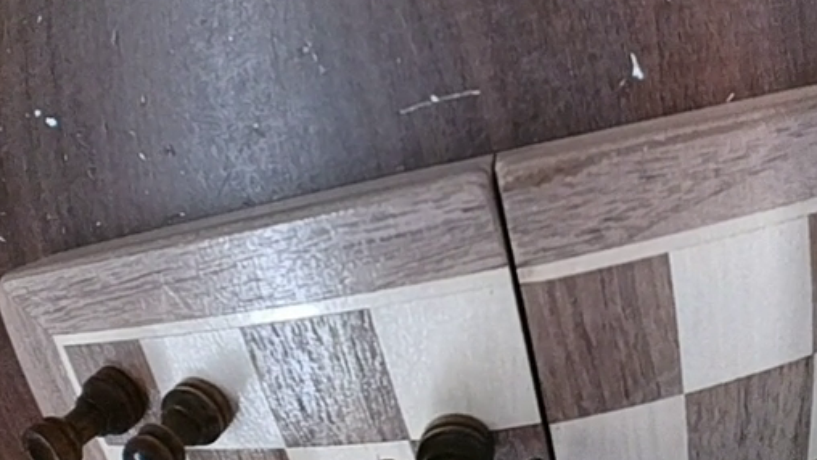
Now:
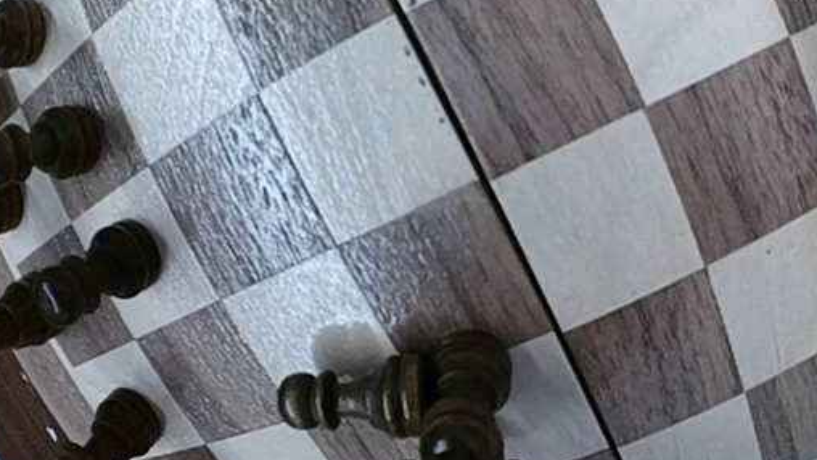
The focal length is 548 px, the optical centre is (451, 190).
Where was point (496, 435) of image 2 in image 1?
on the gripper
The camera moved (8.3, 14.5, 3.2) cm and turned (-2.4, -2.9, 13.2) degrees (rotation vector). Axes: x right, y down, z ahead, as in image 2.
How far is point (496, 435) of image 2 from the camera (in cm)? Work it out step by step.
Match in image 1: it moves with the camera, so can't triangulate
Estimated depth ≈ 7.7 cm
